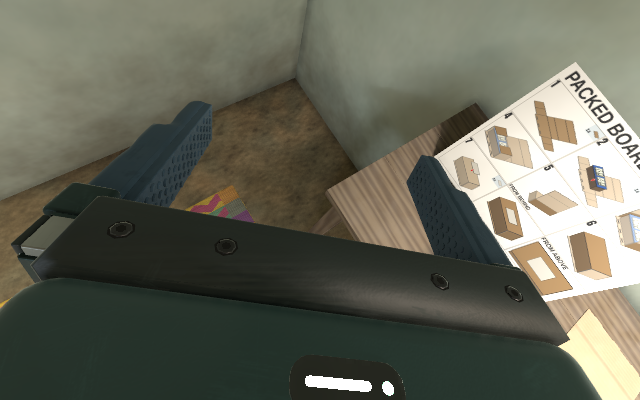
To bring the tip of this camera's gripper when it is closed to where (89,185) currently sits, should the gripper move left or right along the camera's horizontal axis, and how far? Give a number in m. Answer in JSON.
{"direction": "left", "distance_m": 0.061}

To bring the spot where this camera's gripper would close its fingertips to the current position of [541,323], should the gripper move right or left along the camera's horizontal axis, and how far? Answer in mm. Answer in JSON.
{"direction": "right", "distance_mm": 53}

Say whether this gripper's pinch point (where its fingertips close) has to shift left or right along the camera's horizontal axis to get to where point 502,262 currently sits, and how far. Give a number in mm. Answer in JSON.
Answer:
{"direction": "right", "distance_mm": 65}

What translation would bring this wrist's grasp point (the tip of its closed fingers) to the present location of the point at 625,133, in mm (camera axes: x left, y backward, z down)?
(-539, -340, -89)

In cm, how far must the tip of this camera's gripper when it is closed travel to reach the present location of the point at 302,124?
149.3

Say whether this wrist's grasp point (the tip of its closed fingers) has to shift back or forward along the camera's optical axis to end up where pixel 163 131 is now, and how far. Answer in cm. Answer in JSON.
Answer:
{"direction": "back", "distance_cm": 4.4}

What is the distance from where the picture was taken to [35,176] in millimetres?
1192

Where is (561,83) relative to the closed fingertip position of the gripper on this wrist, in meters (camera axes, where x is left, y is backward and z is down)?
(-0.454, -0.371, -0.190)

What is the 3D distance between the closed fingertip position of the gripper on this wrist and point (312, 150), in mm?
1426

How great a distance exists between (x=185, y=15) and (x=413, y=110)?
855 mm

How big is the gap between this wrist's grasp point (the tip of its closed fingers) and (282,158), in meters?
1.385

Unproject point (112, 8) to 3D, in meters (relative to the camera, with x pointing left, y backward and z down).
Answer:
(0.603, -0.807, -0.557)

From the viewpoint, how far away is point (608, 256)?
0.551 m

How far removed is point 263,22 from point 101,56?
607 millimetres

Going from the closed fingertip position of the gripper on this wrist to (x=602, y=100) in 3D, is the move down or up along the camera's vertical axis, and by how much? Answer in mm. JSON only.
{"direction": "up", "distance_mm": 149}

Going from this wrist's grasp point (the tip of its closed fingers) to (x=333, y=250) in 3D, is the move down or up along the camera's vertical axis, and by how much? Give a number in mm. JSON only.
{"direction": "down", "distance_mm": 41}

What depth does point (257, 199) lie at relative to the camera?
55.91 inches

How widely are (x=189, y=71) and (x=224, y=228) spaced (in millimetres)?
1341

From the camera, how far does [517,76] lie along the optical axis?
669 millimetres

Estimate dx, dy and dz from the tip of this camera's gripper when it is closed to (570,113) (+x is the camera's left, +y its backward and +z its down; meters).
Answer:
(-0.475, -0.376, -0.135)
